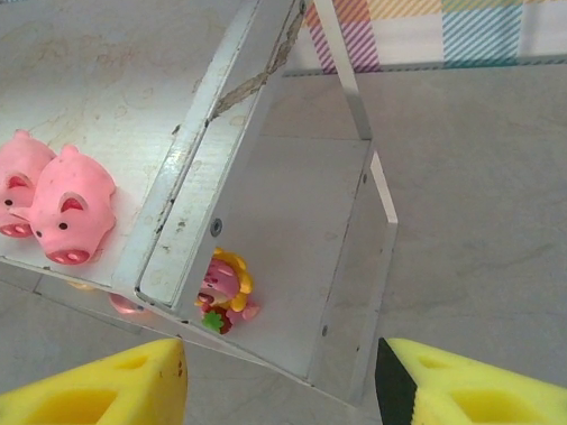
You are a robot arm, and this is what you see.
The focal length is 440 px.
Can you measure pixel 508,168 to the shelf at 124,72? [cm] Answer: 42.6
depth of the shelf at 124,72
[cm] Answer: 24.2
Quick check: how far is pixel 350,28 from pixel 372,201? [cm] Answer: 24.0
I need to know which of pixel 301,422 and pixel 372,201 is farther from the camera. Answer: pixel 372,201
What's the range from the camera to pixel 508,168? [cm] Answer: 49.5
How far is pixel 301,422 located from pixel 542,181? [cm] Answer: 35.8
